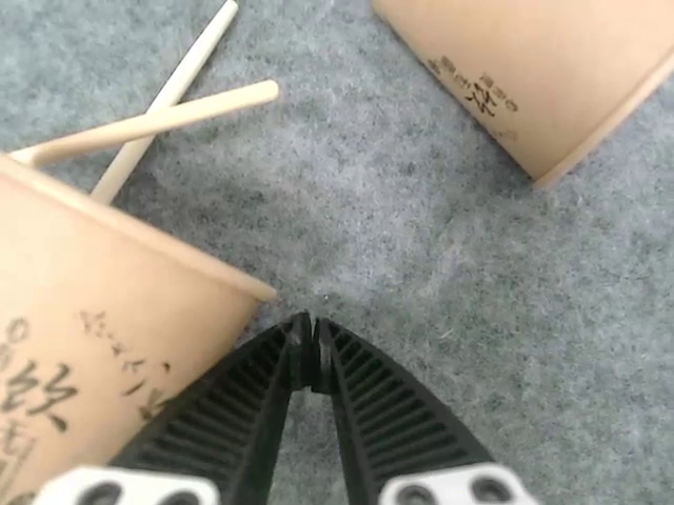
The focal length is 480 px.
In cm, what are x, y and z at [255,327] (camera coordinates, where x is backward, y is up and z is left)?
(-14.2, -2.4, 2.3)

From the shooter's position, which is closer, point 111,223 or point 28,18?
point 111,223

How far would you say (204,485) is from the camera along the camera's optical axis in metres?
0.070

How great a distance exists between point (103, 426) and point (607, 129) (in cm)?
12.4

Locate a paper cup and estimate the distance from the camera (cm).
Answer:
[95, 327], 8.0 cm

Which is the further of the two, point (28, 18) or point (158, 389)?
point (28, 18)

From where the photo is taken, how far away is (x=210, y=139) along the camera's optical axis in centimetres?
15.1

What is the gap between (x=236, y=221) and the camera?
0.482 feet

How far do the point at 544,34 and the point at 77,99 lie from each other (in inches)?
5.16

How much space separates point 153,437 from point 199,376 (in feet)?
0.052

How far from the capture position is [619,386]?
0.155 metres

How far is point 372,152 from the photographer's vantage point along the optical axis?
15.8 cm

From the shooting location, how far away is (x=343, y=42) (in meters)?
0.164

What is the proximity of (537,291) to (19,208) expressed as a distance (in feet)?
0.470

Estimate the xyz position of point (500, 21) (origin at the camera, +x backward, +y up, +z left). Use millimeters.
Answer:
(-119, 56, -41)

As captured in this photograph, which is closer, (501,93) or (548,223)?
(501,93)

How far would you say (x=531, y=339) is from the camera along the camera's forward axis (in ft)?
0.504

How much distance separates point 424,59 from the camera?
0.148 meters
